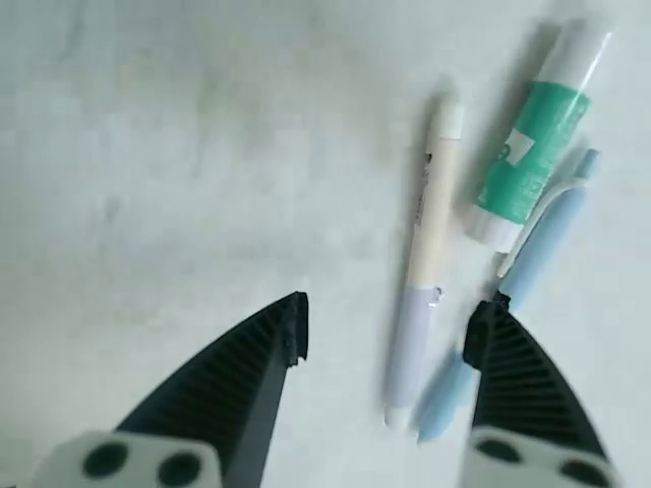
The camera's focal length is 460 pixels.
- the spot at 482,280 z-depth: 20 centimetres
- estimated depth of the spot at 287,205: 18 centimetres
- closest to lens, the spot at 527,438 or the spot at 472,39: the spot at 527,438
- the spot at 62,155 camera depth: 17 centimetres
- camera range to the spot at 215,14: 16 centimetres
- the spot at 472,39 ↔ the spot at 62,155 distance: 16 centimetres
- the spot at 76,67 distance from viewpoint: 16 centimetres
